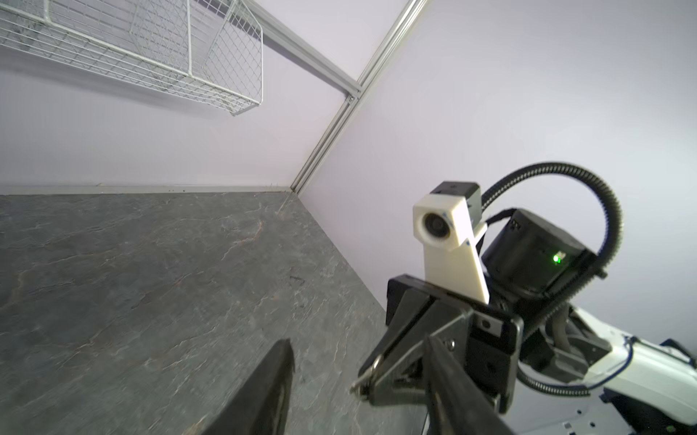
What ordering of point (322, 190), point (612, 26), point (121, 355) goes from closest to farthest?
point (121, 355) → point (612, 26) → point (322, 190)

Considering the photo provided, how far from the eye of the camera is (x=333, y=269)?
718 millimetres

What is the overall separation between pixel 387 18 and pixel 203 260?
72.7 centimetres

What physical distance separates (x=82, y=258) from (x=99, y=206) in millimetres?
105

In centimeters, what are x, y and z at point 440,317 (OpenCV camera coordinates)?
(5.9, 6.5, 16.6)

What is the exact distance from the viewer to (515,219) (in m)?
0.221

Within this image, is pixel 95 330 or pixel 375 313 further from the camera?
pixel 375 313

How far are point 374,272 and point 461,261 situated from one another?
0.640 m

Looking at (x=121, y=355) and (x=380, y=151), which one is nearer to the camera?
(x=121, y=355)

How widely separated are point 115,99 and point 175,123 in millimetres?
94

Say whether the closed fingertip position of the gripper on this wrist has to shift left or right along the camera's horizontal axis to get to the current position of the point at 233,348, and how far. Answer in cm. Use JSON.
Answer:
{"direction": "left", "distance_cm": 19.8}

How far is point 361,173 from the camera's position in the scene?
80.9cm

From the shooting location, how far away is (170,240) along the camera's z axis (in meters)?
0.464

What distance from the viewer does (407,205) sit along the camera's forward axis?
0.747 meters

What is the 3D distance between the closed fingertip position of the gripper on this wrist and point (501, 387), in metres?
0.134

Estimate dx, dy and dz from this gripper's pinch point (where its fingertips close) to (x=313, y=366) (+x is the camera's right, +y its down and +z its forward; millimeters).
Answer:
(-75, 225, 380)

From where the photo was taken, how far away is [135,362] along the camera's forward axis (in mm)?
321

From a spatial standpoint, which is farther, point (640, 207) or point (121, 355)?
point (640, 207)

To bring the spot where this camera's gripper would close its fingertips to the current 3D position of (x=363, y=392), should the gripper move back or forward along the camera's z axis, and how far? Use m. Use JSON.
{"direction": "forward", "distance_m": 0.044}

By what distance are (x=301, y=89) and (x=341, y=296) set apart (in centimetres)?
52.5

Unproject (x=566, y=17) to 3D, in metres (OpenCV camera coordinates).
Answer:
(0.479, -0.415, 0.549)

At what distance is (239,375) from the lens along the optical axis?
38.5 centimetres

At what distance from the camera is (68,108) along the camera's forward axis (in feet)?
1.212

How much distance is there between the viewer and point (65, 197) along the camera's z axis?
40.2 centimetres

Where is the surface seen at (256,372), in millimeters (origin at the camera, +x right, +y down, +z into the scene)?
(-29, 45, 74)

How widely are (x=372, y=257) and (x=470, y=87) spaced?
0.533 m

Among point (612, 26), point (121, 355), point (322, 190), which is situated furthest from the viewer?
point (322, 190)
